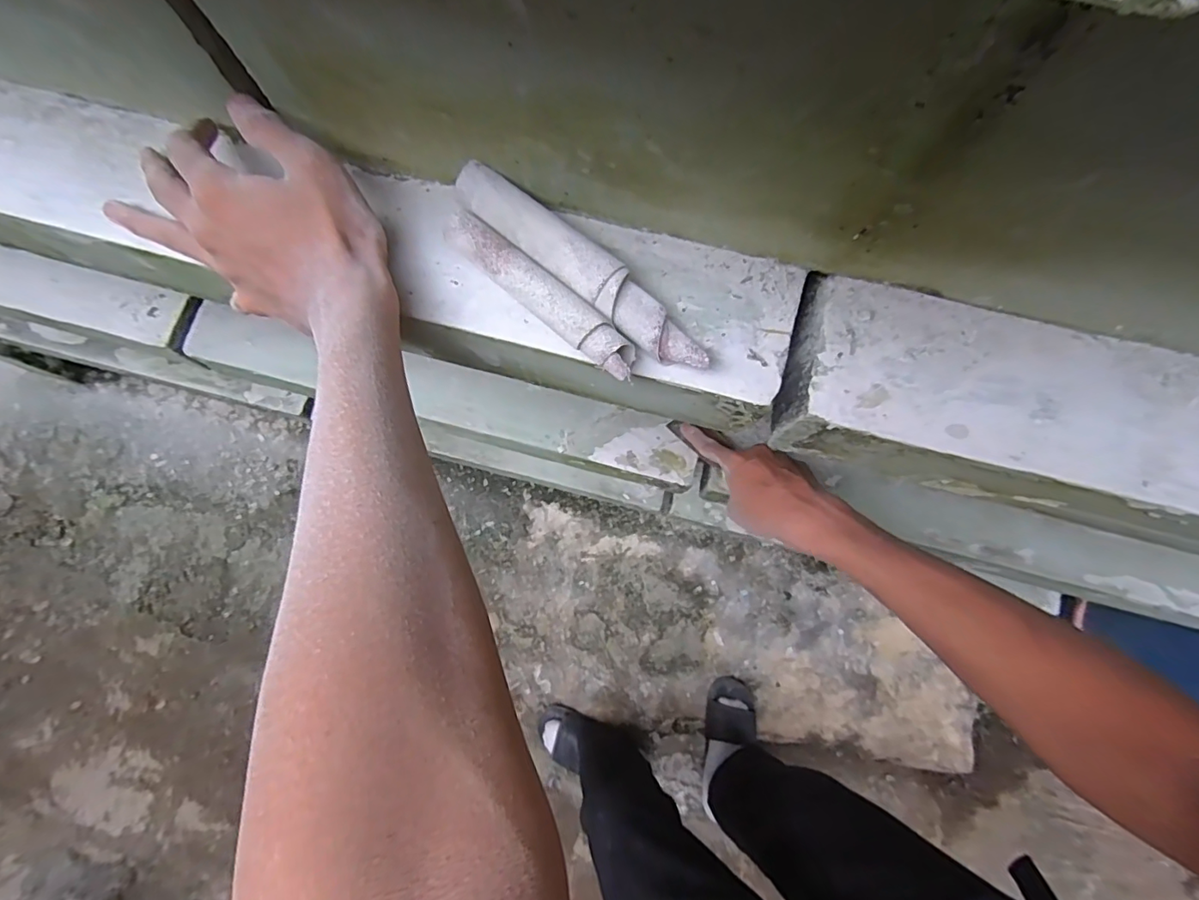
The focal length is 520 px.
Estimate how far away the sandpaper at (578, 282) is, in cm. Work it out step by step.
Edge pixels: (461, 170), (705, 369)
Physical span: about 17.0 cm
Span in the image = sqrt((705 - 461)^2 + (369 - 170)^2) = 315 px
Distance = focal length * physical span / span in the image = 520 * 17.0 / 315 = 28.1 cm
